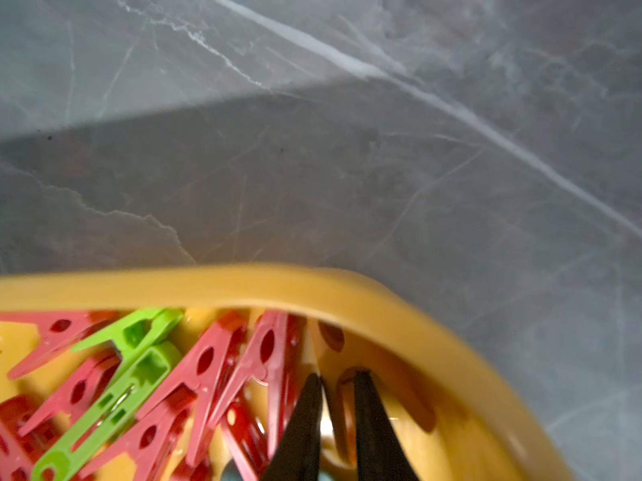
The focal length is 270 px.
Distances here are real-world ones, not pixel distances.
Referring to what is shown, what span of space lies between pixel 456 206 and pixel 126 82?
14.4 cm

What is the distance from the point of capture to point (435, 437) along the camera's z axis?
3.66 inches

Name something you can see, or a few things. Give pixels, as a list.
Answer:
- yellow clothespin (332, 333)

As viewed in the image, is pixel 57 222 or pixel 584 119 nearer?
pixel 584 119

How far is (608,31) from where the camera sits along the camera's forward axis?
83mm

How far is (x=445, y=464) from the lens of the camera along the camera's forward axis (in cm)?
9.3

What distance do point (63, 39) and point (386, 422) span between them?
192 mm

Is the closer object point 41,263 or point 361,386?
point 361,386

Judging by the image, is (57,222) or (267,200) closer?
(267,200)

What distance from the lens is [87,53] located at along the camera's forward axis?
0.120 m

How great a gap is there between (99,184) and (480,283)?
16.4 cm

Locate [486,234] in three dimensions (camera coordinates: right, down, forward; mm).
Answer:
(59, -2, 95)

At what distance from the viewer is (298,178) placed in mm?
106

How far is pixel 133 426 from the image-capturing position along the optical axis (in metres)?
0.105

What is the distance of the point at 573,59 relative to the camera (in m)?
0.086

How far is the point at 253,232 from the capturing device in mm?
111

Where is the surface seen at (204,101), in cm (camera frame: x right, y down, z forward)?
(-4.8, -5.4, 11.1)

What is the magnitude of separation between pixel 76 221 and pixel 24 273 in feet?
0.130
